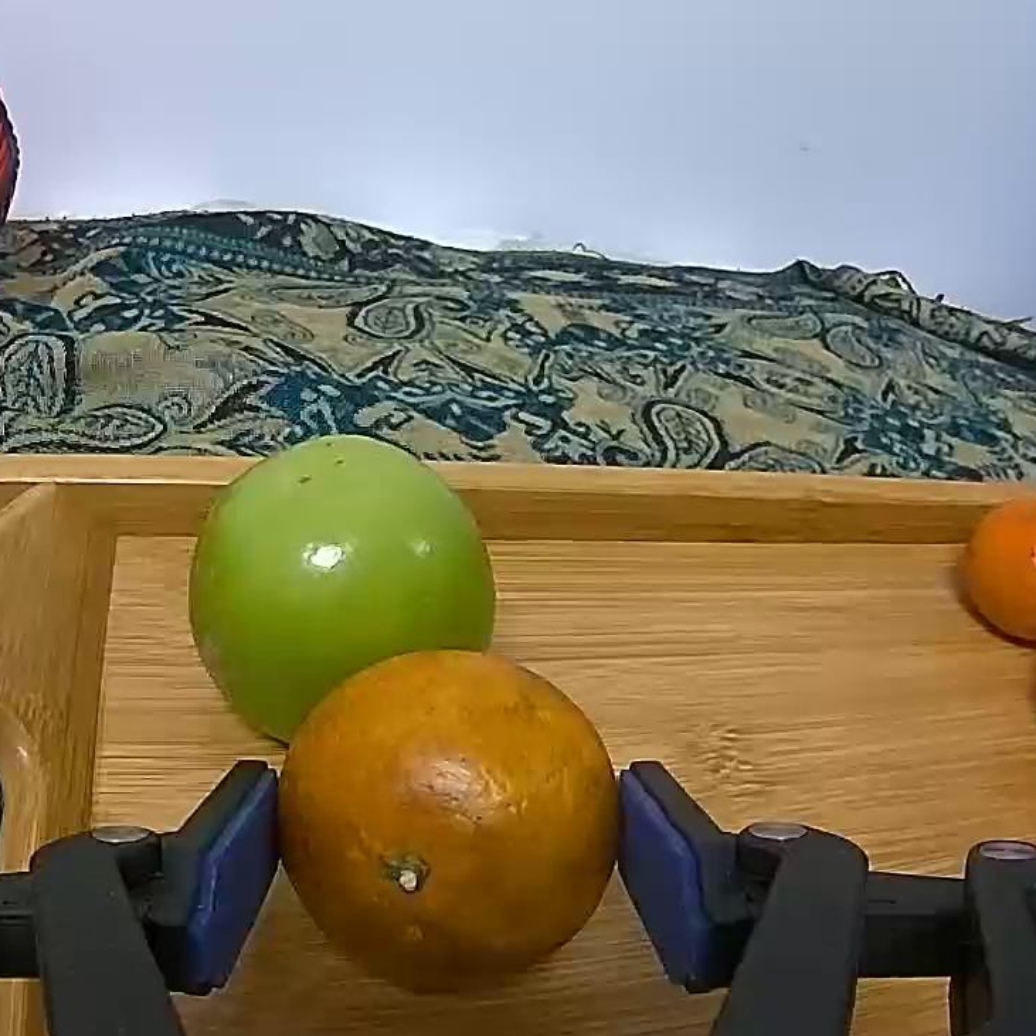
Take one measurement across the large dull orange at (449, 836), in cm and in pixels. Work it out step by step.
Actual span ≈ 4.6 cm
Edges: (449, 651), (449, 992)
Apparent span = 992 - 651 = 341 px
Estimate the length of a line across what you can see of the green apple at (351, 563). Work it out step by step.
Actual span ≈ 5.7 cm
Edges: (194, 638), (468, 508)
Apparent span = √((468 - 194)² + (638 - 508)²) = 303 px
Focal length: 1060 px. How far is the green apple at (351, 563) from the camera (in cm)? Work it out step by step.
Distance = focal length · actual span / apparent span = 1060 · 5.7 / 303 = 19.9 cm
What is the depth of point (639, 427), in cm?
36.0
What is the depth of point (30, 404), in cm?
30.6
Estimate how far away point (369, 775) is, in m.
0.129
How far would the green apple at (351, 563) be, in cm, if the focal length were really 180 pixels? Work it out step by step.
Distance = focal length · actual span / apparent span = 180 · 5.7 / 303 = 3.4 cm
